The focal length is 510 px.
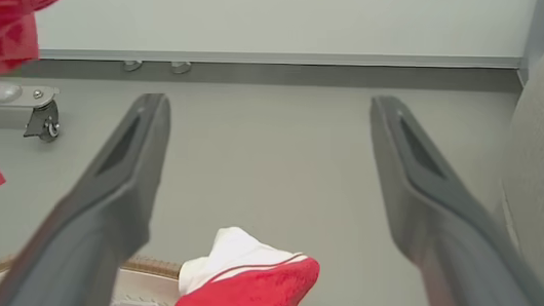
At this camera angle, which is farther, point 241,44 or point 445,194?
point 241,44

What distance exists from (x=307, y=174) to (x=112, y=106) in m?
0.36

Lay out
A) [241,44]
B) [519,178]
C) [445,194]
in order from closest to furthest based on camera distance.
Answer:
[445,194], [519,178], [241,44]

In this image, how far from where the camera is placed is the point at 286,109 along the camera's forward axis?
80.4 centimetres

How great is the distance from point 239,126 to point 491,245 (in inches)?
28.17

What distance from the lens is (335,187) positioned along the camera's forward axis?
0.69 meters

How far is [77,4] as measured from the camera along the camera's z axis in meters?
0.76

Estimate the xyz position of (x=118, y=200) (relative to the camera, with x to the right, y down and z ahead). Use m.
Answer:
(-0.025, 0.008, 0.084)

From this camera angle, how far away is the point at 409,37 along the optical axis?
724 mm

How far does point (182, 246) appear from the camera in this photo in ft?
2.12

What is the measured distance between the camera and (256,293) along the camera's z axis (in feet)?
1.33

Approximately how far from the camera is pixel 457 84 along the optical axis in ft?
2.67

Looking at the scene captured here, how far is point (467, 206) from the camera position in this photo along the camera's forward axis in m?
0.08

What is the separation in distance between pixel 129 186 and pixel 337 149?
2.167ft

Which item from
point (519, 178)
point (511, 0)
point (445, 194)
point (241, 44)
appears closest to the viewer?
point (445, 194)

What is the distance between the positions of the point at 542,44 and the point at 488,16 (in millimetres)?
82

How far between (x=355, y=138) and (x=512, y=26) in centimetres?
26.7

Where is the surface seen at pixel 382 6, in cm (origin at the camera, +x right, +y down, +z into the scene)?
(15.7, -20.6, 69.4)

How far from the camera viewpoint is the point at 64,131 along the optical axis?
31.96 inches

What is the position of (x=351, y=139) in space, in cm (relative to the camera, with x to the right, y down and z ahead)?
(11.6, -2.2, 74.8)

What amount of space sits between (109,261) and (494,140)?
2.386 ft

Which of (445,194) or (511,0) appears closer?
(445,194)

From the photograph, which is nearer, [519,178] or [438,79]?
[519,178]
